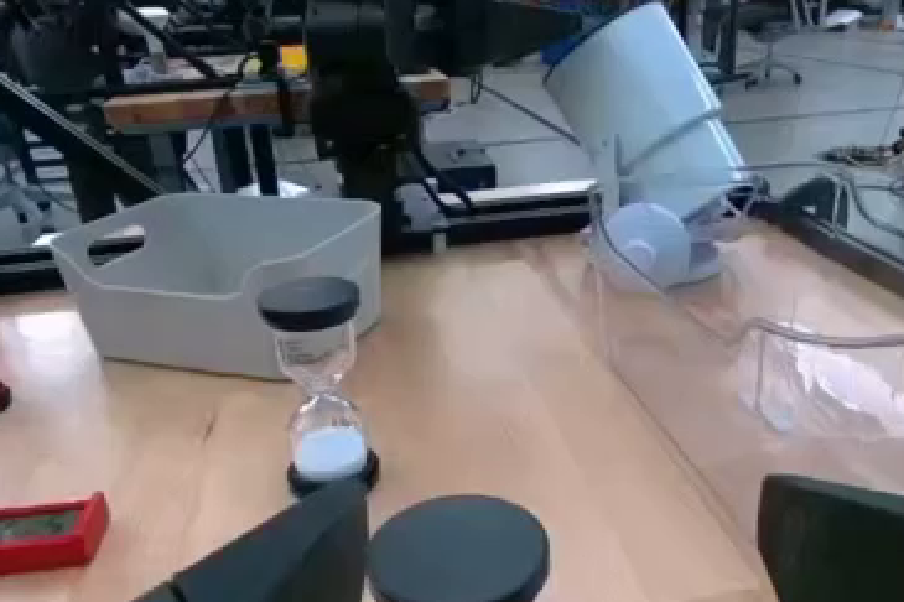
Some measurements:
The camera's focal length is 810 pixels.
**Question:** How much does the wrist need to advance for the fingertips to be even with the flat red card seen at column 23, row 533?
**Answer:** 8.5in.

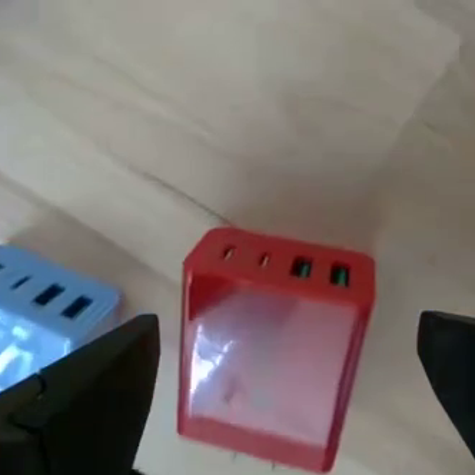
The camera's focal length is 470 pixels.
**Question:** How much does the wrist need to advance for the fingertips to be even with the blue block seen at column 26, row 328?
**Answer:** 0.7in.

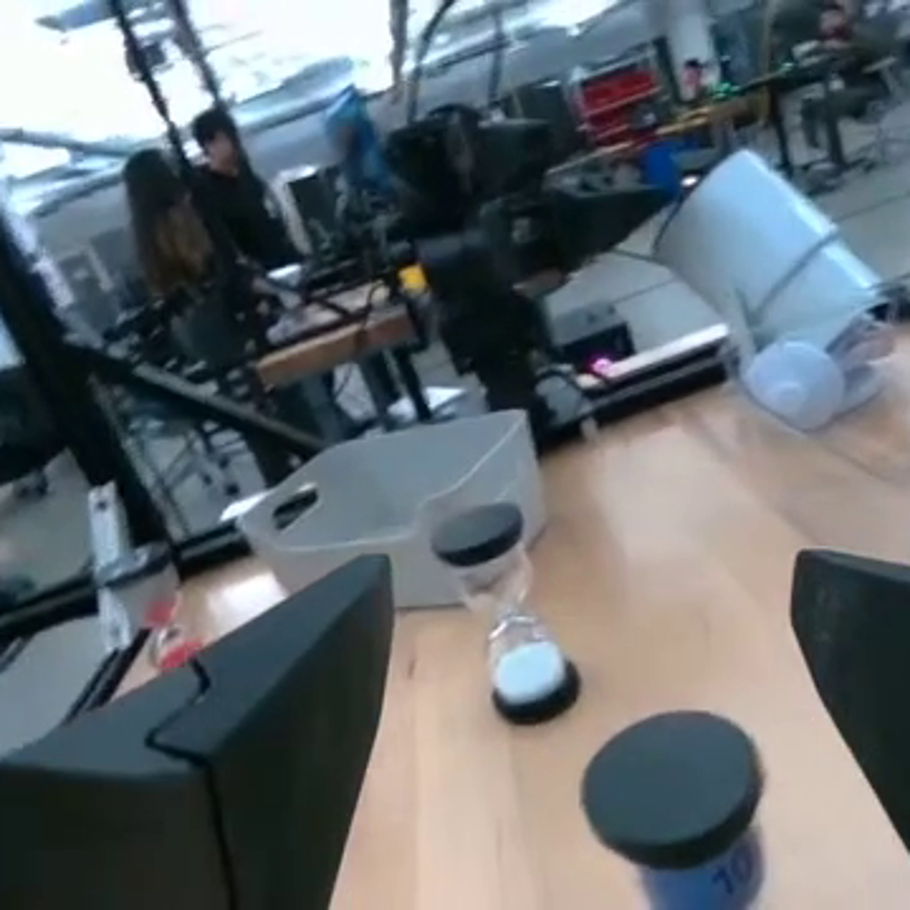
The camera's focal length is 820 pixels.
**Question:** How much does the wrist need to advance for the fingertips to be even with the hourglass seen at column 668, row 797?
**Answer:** 2.4in.

